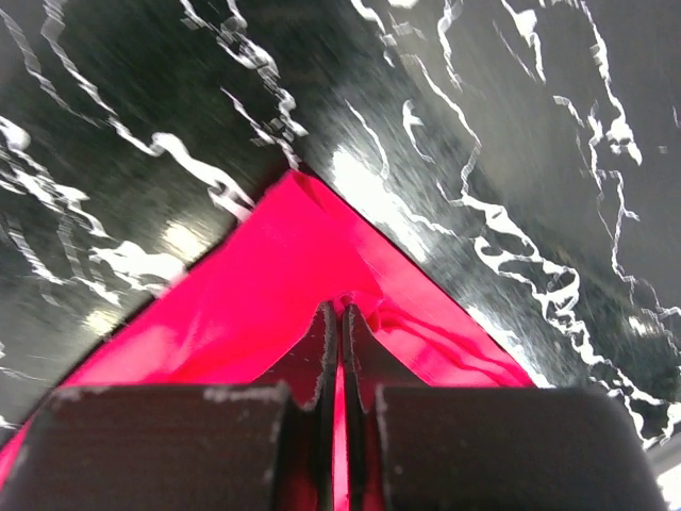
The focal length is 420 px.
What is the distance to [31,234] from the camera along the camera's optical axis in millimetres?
177

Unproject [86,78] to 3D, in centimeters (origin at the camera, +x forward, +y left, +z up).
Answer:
(15.4, 9.6, 6.8)

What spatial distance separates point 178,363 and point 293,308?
6.4 centimetres

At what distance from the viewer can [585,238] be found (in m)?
0.217

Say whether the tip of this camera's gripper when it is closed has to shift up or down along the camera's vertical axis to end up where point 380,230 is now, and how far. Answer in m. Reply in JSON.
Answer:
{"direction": "up", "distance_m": 0.033}

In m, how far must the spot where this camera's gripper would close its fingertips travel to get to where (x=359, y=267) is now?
0.056

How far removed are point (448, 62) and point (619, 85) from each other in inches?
3.21

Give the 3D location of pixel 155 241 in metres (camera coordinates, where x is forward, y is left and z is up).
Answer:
(0.186, 0.085, 0.008)

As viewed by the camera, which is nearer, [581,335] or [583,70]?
[583,70]

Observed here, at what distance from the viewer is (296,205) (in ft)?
0.608

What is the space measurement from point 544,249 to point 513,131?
0.067m

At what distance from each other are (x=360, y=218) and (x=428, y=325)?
73 mm

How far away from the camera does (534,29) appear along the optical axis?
0.168 m

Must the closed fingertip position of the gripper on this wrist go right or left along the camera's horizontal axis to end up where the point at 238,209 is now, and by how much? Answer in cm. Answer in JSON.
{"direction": "left", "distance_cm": 4.5}

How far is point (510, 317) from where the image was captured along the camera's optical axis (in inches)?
9.24

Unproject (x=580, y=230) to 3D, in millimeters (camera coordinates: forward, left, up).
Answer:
(215, -122, 15)

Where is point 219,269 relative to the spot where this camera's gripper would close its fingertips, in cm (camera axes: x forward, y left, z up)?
(4.5, 5.6, 1.5)

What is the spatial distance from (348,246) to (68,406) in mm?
166

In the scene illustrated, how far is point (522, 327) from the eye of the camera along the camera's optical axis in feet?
0.786

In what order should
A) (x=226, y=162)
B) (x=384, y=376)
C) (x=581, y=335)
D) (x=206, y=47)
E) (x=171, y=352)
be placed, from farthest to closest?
1. (x=581, y=335)
2. (x=171, y=352)
3. (x=226, y=162)
4. (x=206, y=47)
5. (x=384, y=376)

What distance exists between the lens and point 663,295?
244 millimetres

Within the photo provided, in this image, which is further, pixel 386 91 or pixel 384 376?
pixel 386 91

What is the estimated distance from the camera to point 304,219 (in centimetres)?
18.8

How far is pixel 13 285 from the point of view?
7.31 inches

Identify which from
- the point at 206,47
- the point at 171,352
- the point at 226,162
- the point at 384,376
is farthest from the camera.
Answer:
the point at 171,352

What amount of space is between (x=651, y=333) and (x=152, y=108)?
0.302 m

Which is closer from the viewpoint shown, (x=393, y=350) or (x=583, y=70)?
(x=583, y=70)
